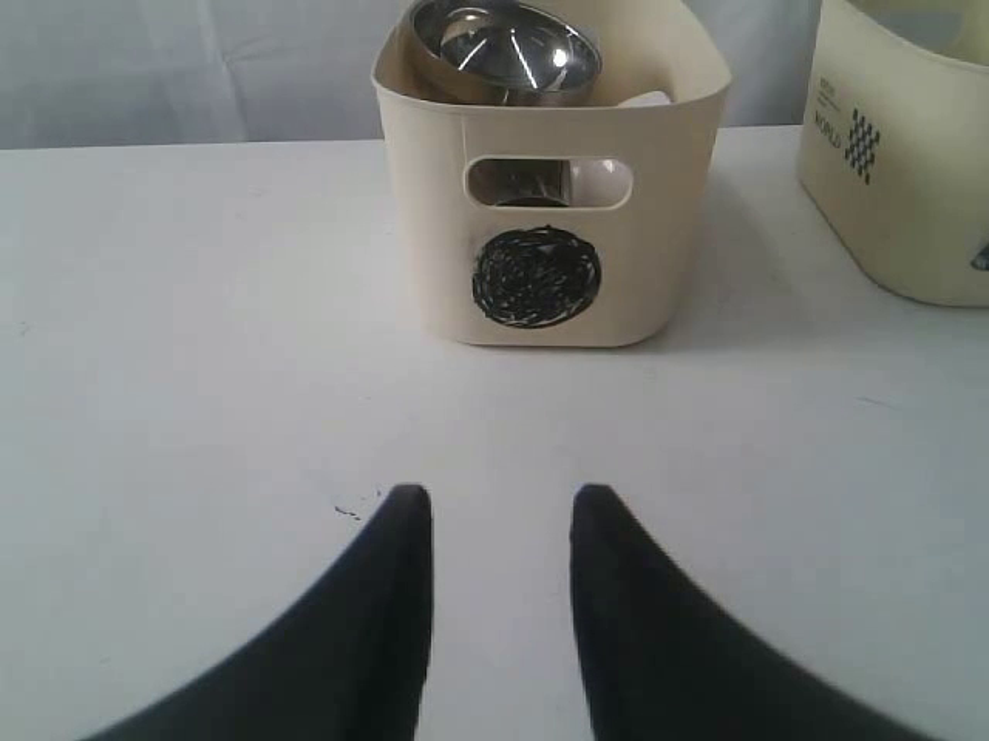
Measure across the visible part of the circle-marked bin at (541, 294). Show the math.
Physical size ≈ 14.8 cm
Edge pixels: (391, 173), (705, 173)
Apparent size = 705 - 391 = 314 px
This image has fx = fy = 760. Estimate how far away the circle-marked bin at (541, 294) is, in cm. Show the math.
Depth = focal length × physical size / apparent size = 760 × 14.8 / 314 = 35.8 cm
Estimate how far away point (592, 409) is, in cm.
38.4
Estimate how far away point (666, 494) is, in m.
0.336
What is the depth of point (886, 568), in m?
0.303
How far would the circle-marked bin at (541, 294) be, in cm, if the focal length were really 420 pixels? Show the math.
Depth = focal length × physical size / apparent size = 420 × 14.8 / 314 = 19.8 cm
